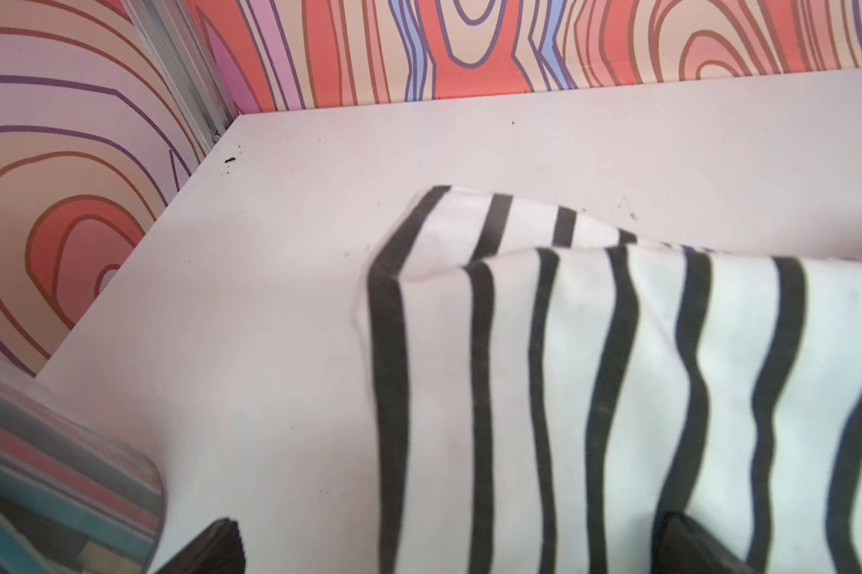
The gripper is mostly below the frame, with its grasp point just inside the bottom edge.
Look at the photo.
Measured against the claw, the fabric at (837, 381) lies right.
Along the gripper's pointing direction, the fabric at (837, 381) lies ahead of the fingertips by 1.2 cm.
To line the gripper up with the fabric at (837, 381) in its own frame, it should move 8.2 cm to the right and 3.2 cm up.
